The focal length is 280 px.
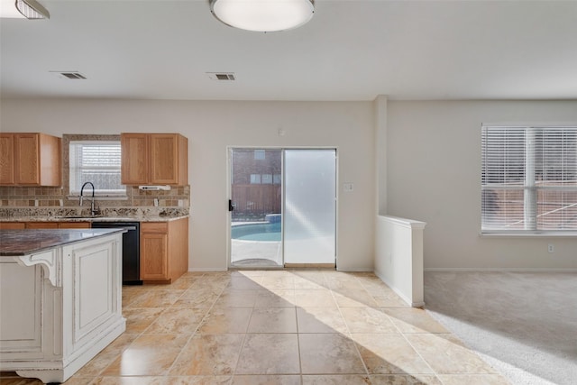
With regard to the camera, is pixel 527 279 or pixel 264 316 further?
pixel 527 279

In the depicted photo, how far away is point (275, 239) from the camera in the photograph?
4664 millimetres

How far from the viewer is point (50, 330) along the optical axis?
1873 mm

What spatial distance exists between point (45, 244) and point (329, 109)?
12.6 feet

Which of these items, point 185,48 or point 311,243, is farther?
point 311,243

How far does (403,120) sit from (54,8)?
170 inches

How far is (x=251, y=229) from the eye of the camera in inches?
185

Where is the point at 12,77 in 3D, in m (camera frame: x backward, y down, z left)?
(-3.53, -1.43, 3.43)

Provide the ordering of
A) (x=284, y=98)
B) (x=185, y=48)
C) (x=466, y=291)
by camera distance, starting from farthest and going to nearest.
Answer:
(x=284, y=98), (x=466, y=291), (x=185, y=48)

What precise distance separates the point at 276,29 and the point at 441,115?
11.3ft

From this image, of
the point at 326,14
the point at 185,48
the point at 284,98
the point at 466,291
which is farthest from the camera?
the point at 284,98

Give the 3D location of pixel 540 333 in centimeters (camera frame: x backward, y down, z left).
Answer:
(-253, 125, -225)

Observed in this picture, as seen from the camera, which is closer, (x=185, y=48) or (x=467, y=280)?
(x=185, y=48)

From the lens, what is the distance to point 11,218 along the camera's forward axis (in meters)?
3.82

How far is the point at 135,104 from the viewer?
4.45 metres

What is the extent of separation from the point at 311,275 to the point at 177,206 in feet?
7.62

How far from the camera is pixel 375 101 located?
4398 millimetres

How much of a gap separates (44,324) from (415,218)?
448 cm

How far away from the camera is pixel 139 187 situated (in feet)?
14.4

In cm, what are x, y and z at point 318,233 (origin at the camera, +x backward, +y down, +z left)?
(-461, 66, -49)

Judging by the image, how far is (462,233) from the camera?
14.6 feet

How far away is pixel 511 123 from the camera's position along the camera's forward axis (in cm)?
447

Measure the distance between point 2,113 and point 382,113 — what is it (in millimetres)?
5826
